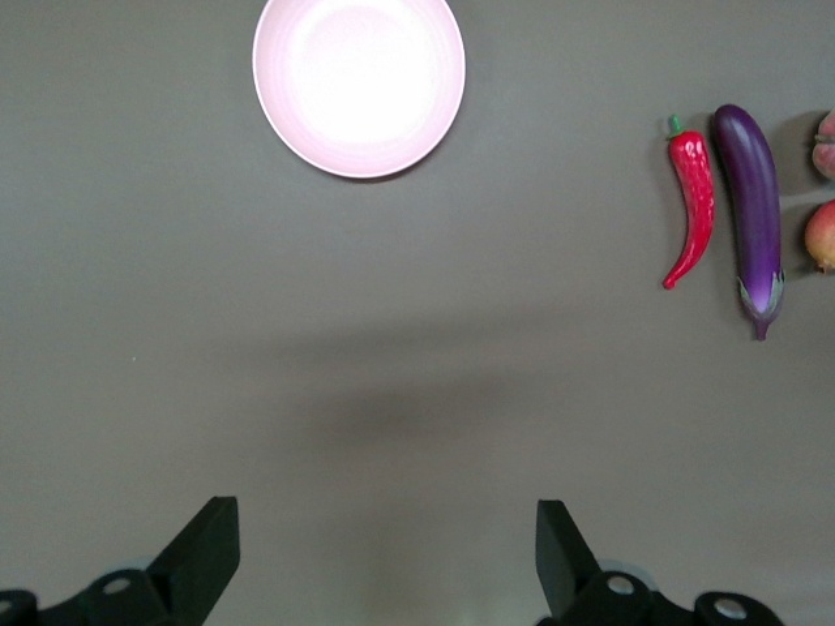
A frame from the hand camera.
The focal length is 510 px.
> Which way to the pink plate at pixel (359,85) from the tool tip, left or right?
Left
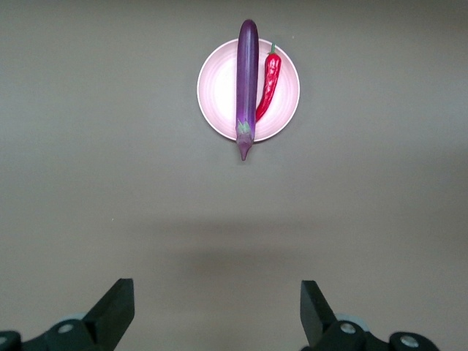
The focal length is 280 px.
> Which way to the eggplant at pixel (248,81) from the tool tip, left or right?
Right
